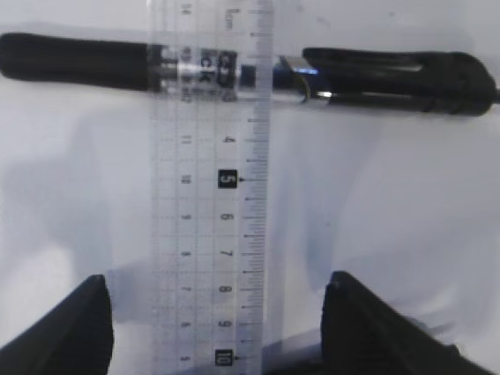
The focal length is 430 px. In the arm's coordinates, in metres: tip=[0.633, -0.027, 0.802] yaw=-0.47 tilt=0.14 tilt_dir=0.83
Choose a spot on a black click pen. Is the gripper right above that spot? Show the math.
Black click pen: at (430, 81)
Where the gripper would land: (214, 276)
Offset right in the image ≈ 0.055 m
Offset up in the image ≈ 0.055 m
Image right, in the arm's axes = (cos(yaw), sin(yaw)) = (cos(-0.47), sin(-0.47)) = (0.892, -0.453)
Image up, in the arm's axes = (-sin(yaw), cos(yaw)) = (0.453, 0.892)
Move = offset right * image right + offset up * image up = 0.055 * (0.892, -0.453) + 0.055 * (0.453, 0.892) = (0.074, 0.024) m
Target = tip + move = (0.633, -0.027) + (0.074, 0.024) = (0.707, -0.003) m
Distance to move = sqrt(0.074^2 + 0.024^2) = 0.078 m
Lined up (within 0.02 m)? 0.078 >= 0.02, so no
